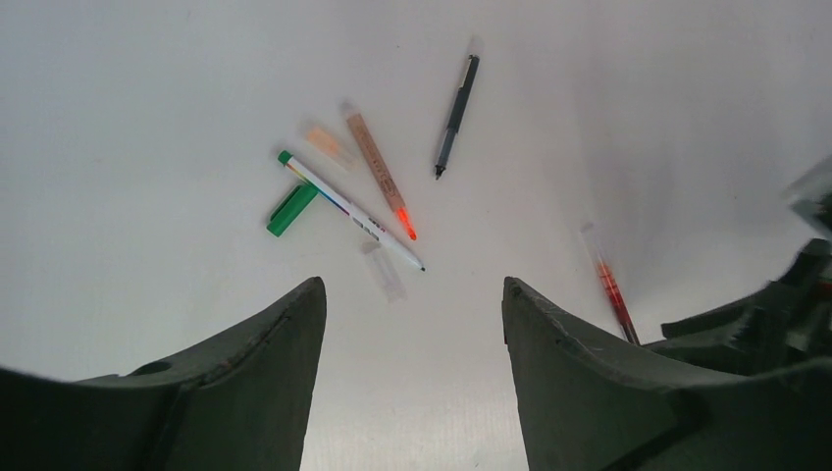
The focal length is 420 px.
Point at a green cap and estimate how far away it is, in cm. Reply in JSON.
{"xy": [304, 191], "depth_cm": 30.1}
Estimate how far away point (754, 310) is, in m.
0.225
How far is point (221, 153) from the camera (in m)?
0.294
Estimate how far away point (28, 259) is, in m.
0.264
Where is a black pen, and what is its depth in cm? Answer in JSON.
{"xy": [466, 85], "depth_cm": 33.7}
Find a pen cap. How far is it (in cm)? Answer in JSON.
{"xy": [380, 264], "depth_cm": 31.6}
